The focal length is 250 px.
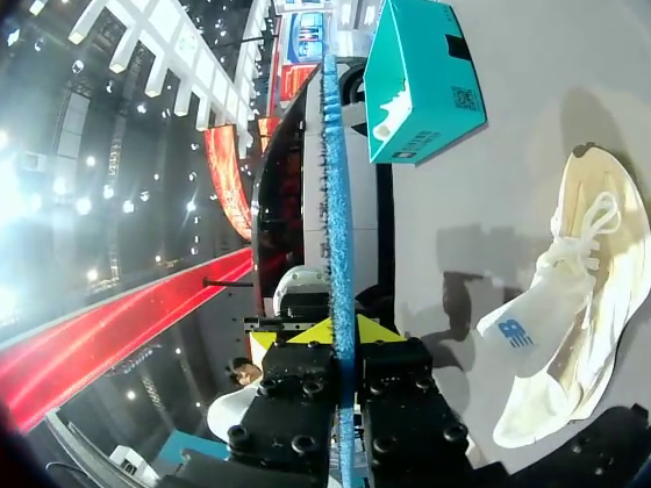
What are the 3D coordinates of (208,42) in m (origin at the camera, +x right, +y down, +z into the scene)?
(-4.011, -6.340, 5.283)

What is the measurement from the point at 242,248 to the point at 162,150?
3608 mm

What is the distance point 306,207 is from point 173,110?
5520 millimetres

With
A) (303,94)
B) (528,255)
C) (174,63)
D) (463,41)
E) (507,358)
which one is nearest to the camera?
(507,358)

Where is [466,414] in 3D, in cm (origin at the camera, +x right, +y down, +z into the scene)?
(28.4, 37.0, 36.4)

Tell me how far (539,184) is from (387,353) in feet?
0.988

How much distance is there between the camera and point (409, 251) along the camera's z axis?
30.97 inches

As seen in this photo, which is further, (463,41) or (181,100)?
(181,100)

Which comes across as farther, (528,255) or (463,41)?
(463,41)

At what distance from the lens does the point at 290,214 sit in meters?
2.690

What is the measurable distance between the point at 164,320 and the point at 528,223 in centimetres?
654.5

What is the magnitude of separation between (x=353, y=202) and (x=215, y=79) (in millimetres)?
6902

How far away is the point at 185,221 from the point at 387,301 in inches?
228.74

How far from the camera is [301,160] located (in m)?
2.585

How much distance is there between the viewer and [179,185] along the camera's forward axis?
5.656 meters

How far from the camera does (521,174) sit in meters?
0.248

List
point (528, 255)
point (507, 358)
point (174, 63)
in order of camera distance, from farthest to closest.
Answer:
point (174, 63) > point (528, 255) > point (507, 358)

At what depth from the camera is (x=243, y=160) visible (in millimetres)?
6517

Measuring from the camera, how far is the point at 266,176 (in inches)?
101.48

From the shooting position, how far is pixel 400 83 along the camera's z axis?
61.3 centimetres

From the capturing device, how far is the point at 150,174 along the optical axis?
4708 mm

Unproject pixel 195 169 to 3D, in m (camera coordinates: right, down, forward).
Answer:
(-3.744, -2.054, 6.128)

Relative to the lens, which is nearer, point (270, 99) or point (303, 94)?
point (303, 94)
